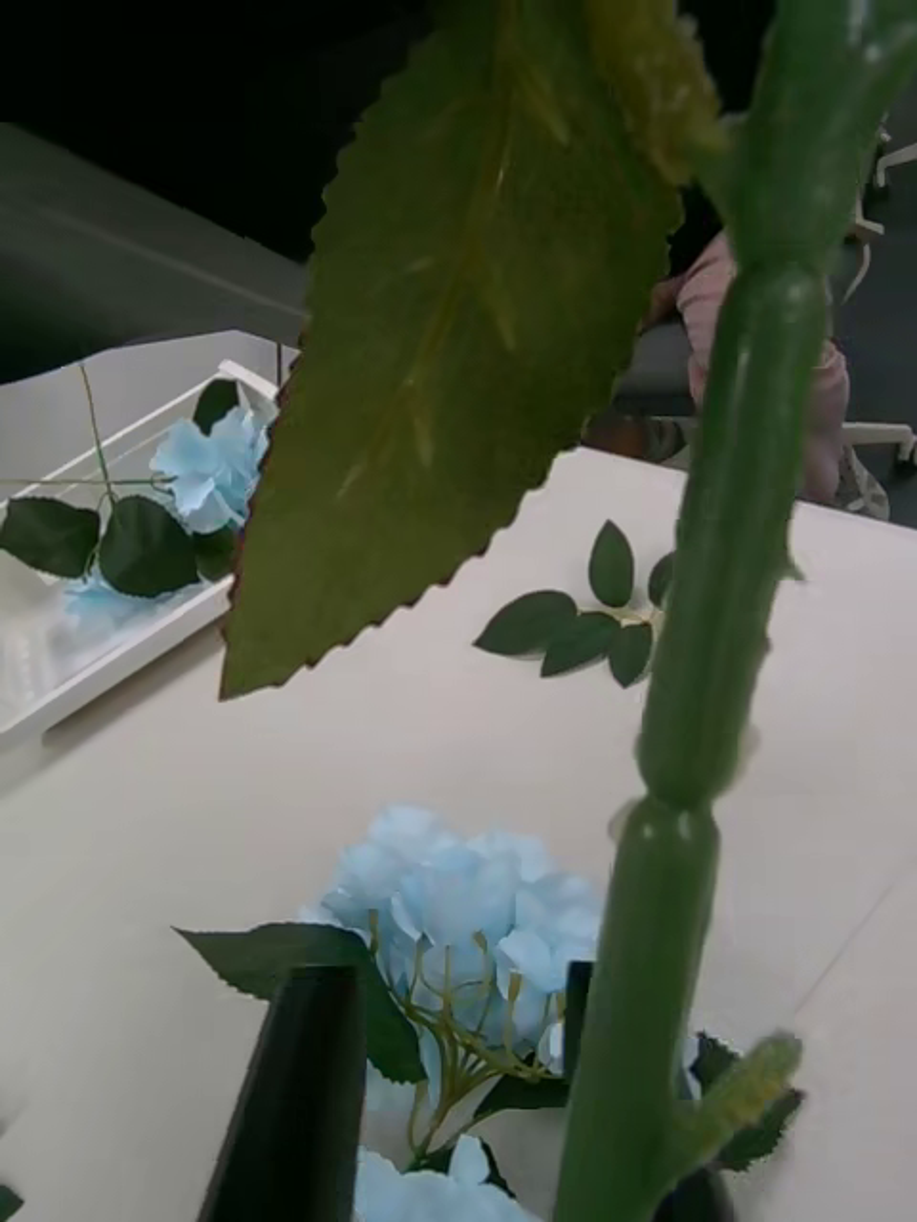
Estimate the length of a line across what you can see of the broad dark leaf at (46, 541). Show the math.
Real span: about 6.6 cm
Endpoints: (38, 570), (58, 500)
Span in the image = sqrt((58 - 38)^2 + (570 - 500)^2) = 73 px
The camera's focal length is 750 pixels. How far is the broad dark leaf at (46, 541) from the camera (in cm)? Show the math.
Distance from the camera = focal length * real span / span in the image = 750 * 6.6 / 73 = 67.8 cm
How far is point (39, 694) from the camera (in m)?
0.65
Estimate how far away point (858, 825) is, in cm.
33.3
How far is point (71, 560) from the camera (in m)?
0.68
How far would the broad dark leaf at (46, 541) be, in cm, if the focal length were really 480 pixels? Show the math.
Distance from the camera = focal length * real span / span in the image = 480 * 6.6 / 73 = 43.4 cm
